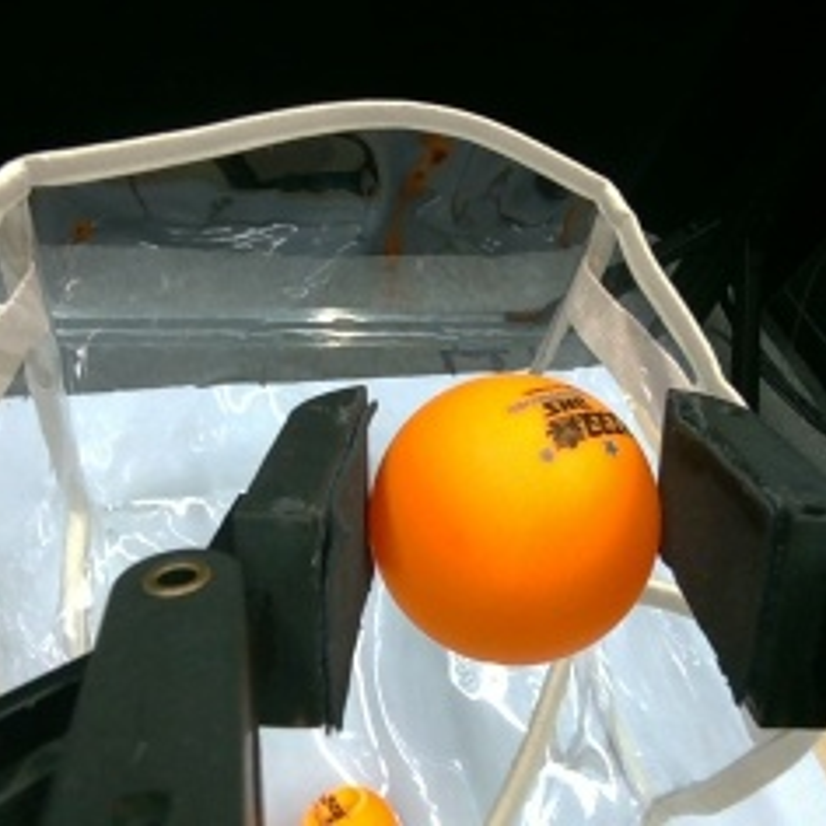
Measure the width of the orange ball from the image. 33 mm
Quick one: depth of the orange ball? 77 mm
